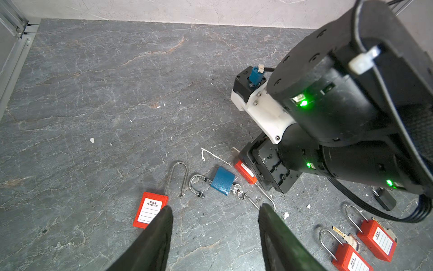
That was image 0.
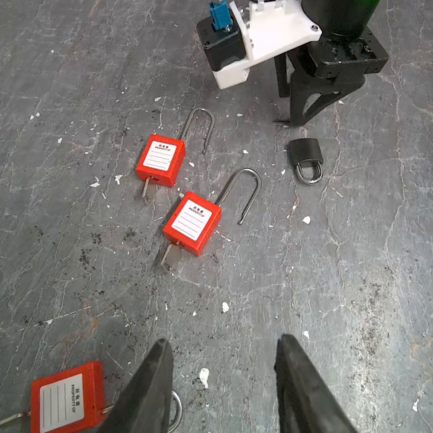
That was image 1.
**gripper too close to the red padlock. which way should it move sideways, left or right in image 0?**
left

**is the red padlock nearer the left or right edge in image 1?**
left

